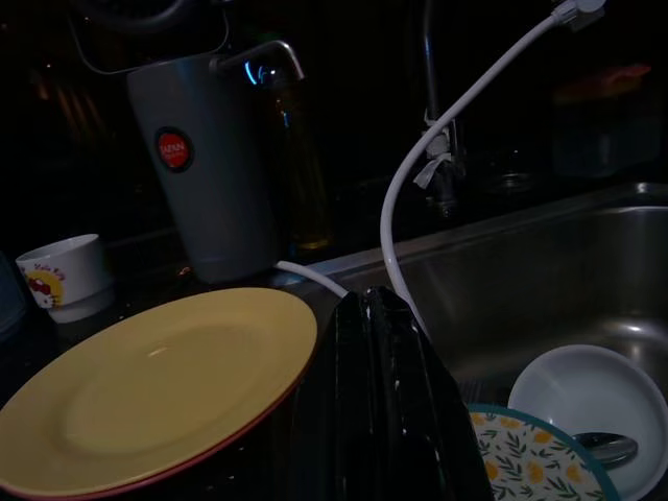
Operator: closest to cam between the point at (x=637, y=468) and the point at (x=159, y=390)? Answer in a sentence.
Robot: The closer one is the point at (x=159, y=390).
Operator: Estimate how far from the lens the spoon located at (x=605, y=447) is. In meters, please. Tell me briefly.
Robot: Looks like 0.434 m.
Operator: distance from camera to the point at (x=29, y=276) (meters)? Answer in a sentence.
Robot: The camera is 0.464 m from the point at (x=29, y=276).
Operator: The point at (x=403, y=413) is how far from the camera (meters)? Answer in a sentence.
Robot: The depth is 0.065 m.
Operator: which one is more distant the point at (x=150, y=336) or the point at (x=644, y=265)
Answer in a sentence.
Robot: The farther one is the point at (x=644, y=265).
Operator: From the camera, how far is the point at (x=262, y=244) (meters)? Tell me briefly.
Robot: Close to 0.513 m.
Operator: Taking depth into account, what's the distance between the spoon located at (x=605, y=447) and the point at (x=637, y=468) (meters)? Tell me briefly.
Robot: ~0.029 m
